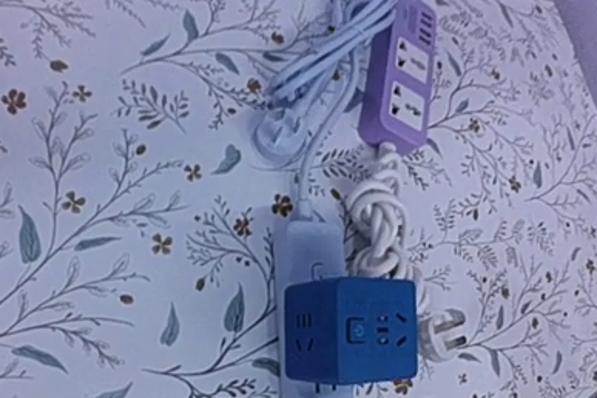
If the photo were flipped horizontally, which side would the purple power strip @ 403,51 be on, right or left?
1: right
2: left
2: left

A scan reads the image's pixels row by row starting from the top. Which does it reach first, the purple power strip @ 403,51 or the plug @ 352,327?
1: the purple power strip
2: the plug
1: the purple power strip

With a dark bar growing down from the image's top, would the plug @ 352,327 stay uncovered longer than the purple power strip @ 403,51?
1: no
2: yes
2: yes

